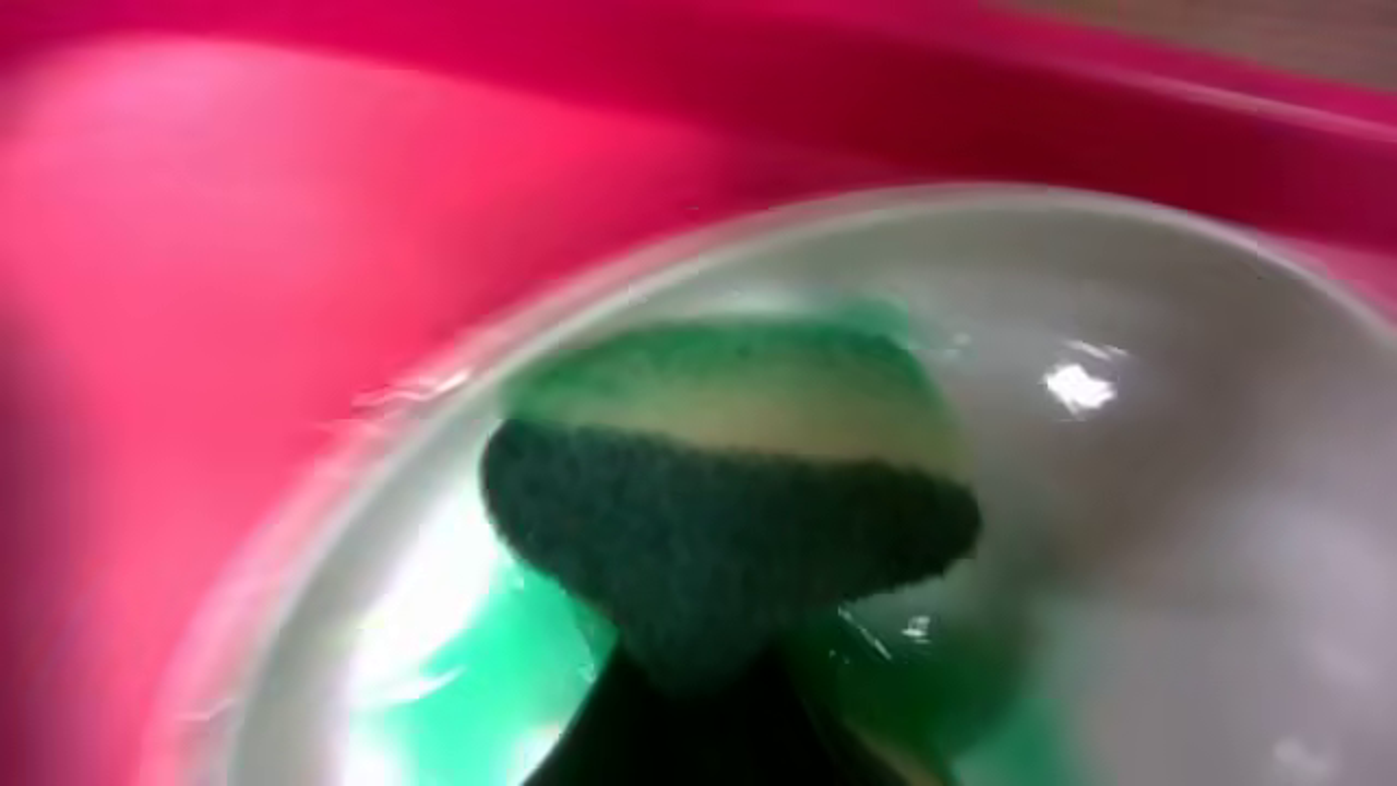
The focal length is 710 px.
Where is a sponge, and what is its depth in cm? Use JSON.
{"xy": [725, 459], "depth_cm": 8.5}
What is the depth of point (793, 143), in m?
0.085
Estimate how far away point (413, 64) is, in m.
0.078
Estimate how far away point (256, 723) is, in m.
0.097
